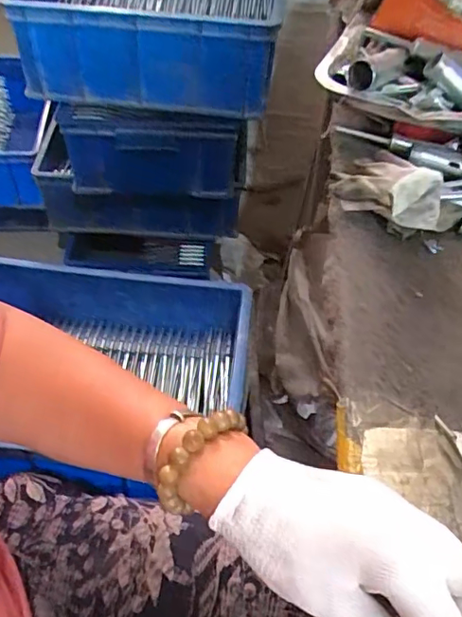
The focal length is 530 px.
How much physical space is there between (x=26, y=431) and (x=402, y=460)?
0.255 m

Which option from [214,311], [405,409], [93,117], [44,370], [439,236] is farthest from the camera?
[93,117]

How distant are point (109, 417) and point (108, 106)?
689 mm

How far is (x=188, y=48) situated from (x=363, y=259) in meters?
0.494

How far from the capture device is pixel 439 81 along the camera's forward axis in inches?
21.46

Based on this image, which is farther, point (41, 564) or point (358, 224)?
point (358, 224)

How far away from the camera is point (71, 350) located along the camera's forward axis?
0.364m

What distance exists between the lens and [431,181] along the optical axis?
47.4 cm

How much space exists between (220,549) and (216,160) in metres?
0.676

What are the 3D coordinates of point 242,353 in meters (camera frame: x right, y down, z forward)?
(0.014, 0.057, 0.657)

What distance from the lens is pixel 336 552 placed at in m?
0.251

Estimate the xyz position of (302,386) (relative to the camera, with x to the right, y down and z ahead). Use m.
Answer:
(0.122, 0.134, 0.916)

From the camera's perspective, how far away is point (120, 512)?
17.37 inches

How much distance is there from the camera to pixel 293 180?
1.449 meters

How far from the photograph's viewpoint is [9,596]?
376mm

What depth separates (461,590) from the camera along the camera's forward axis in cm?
25.3

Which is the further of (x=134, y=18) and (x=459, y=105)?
(x=134, y=18)

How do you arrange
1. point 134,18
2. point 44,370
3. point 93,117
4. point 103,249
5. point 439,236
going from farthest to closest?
point 103,249 > point 93,117 > point 134,18 > point 439,236 > point 44,370

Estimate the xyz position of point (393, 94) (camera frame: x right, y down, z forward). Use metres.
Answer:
(0.164, -0.216, 0.574)

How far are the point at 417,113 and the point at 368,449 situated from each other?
0.359 m

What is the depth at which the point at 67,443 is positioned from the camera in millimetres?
336

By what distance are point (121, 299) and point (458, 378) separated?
1.515 ft

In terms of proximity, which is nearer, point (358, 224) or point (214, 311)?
point (358, 224)
